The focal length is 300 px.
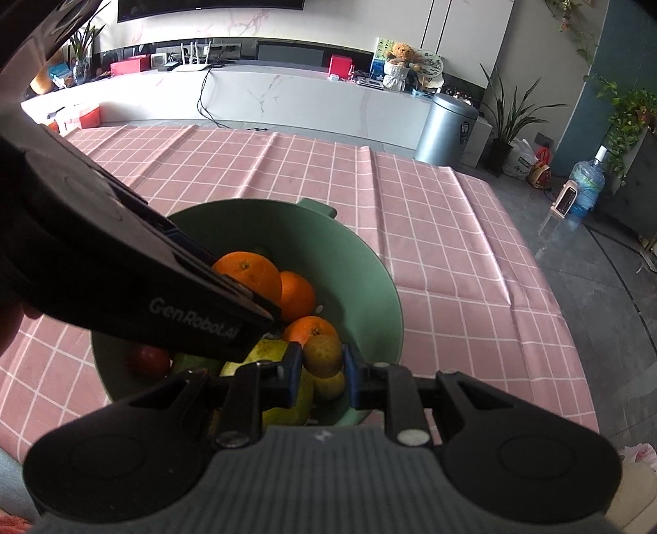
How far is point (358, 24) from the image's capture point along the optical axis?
1.304 meters

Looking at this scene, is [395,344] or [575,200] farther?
[575,200]

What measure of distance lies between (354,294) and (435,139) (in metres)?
1.443

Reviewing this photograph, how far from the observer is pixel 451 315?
29.8cm

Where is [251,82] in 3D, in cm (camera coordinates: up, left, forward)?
(104.4, 38.6, 138.5)

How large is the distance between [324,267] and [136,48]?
225.7 centimetres

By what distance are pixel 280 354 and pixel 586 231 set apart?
91.44 inches

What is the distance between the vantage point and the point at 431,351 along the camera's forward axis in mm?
265

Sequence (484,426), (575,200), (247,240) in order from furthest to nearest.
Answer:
(575,200) → (247,240) → (484,426)

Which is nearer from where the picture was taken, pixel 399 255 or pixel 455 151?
pixel 399 255

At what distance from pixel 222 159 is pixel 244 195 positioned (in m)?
0.114

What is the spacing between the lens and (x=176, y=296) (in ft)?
0.202

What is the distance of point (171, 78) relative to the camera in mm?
1322

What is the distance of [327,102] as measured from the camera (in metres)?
1.473

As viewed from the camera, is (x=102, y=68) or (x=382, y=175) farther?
(x=102, y=68)

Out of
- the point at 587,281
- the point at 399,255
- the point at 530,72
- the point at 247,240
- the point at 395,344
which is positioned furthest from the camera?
the point at 530,72

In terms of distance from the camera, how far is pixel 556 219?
4.928 feet

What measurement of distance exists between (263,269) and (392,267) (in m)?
0.197

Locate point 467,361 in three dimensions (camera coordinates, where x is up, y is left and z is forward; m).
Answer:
(-0.080, -0.137, 0.263)

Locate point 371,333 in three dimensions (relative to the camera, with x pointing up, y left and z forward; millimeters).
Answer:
(-40, -33, 213)

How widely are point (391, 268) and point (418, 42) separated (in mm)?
1768

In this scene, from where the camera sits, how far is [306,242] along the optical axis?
0.254 meters

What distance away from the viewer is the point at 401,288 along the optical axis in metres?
0.311
